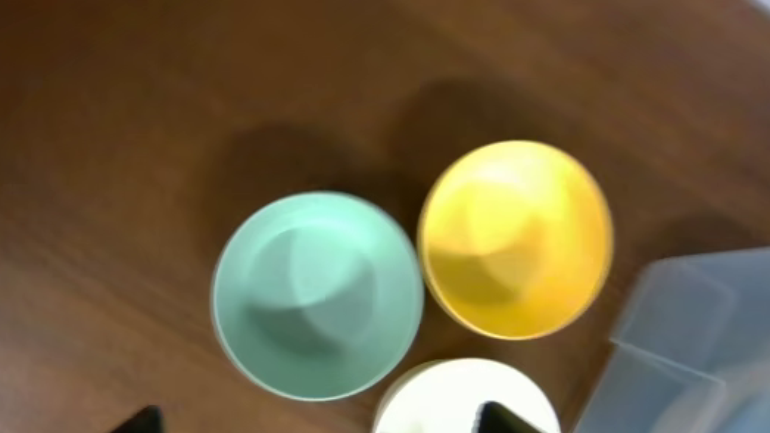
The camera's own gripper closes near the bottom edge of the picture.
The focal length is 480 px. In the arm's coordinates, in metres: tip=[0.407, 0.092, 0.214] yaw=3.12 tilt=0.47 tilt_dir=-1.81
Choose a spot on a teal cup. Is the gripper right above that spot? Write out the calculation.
Teal cup: at (317, 289)
Going straight down, the gripper lands at: (288, 311)
Gap right in the picture ≈ 0.019 m
Gap up in the picture ≈ 0.014 m
Picture right, in the arm's axes = (cos(yaw), sin(yaw)) = (cos(3.12), sin(3.12)) = (-1.000, 0.022)
Picture up, in the arm's axes = (-sin(yaw), cos(yaw)) = (-0.022, -1.000)
Move = gap right · picture right + gap up · picture up = 0.019 · (-1.000, 0.022) + 0.014 · (-0.022, -1.000) = (-0.019, -0.014) m
New position = tip + move = (0.407, 0.092) + (-0.019, -0.014) = (0.388, 0.078) m
Distance to move = √((-0.019)² + (-0.014)²) = 0.024 m
Lined up (within 0.02 m)? 0.024 ≥ 0.02, so no
